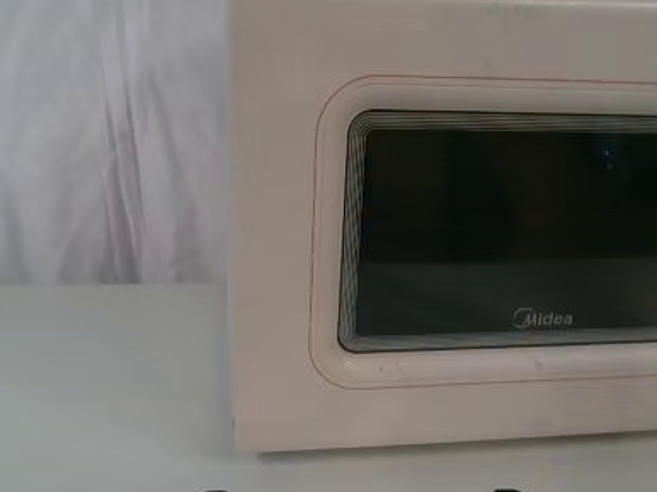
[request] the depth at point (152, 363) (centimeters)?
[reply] About 49.1 cm
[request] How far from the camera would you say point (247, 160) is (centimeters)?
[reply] About 30.2 cm
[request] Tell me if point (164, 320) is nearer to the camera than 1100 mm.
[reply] Yes
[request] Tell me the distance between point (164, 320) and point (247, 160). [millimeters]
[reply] About 292 mm
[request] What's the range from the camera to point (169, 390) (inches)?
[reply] About 17.9 in
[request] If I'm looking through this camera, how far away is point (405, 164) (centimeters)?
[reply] About 32.2 cm
